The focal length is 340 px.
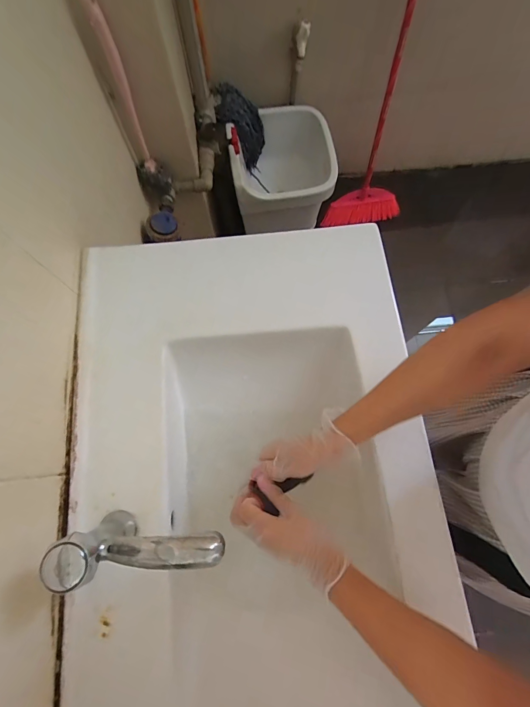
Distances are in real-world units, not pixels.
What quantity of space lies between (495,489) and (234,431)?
0.34 metres

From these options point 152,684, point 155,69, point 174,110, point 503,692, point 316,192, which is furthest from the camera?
point 316,192

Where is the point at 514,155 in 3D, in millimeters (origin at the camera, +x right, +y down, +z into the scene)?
(1079, -858, 1468)

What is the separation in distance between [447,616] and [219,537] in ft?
0.89

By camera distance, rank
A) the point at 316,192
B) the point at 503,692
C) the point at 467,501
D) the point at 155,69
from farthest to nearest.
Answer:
1. the point at 316,192
2. the point at 155,69
3. the point at 467,501
4. the point at 503,692

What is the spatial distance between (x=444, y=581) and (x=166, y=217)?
822 mm

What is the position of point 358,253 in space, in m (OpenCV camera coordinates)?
(0.161, -0.173, 0.582)

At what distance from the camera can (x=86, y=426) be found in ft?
1.46

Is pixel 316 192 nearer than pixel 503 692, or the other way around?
pixel 503 692

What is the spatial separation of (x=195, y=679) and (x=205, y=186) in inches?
38.50

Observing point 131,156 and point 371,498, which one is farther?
point 131,156

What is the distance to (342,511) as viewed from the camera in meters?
0.48

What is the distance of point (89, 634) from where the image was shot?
0.38 m

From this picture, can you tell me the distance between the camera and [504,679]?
264 millimetres

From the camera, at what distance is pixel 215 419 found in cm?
52.1

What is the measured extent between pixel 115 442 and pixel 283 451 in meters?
0.23

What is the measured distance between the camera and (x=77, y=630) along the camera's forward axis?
375 mm

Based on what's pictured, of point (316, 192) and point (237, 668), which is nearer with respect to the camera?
point (237, 668)

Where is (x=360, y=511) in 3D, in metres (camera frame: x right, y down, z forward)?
(0.133, 0.221, 0.474)

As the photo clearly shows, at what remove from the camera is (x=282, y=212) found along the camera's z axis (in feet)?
3.58

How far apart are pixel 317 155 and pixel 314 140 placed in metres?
0.05

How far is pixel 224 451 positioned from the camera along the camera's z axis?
0.52 metres

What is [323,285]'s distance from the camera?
25.26 inches
